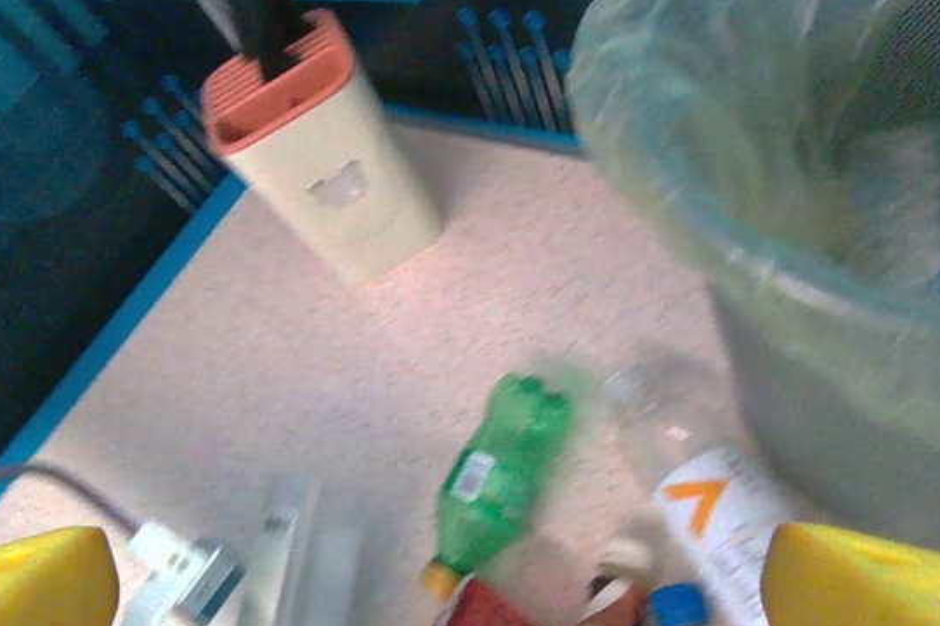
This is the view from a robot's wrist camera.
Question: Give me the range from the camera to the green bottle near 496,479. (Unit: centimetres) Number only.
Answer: 44.6

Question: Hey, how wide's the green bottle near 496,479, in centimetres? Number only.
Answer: 5.9

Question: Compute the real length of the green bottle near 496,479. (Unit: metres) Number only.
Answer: 0.156

